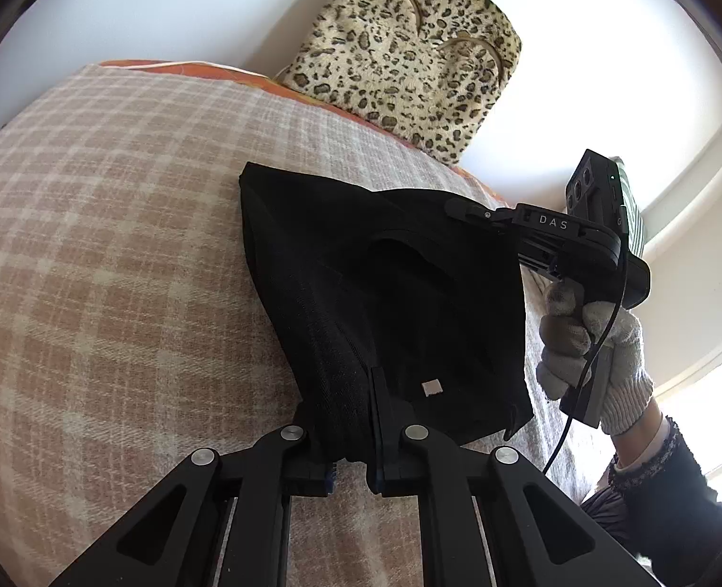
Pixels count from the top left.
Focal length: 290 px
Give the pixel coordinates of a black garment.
(388, 289)

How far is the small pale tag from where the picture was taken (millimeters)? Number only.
174

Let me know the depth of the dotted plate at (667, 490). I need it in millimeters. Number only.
not in view

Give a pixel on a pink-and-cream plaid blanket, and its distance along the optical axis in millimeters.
(122, 270), 122 mm

